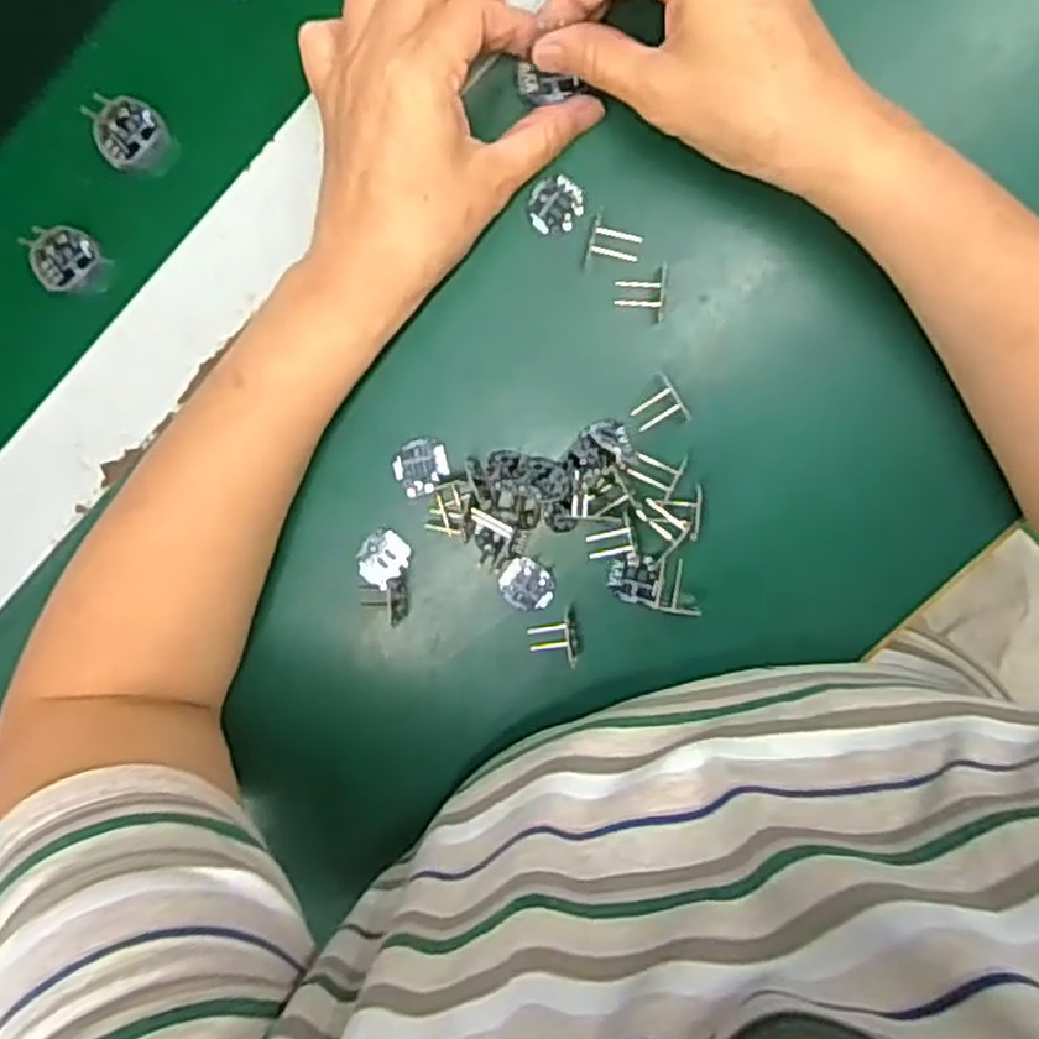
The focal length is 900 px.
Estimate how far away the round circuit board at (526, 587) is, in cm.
40.9
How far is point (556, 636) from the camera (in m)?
0.398
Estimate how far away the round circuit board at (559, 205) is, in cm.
38.3
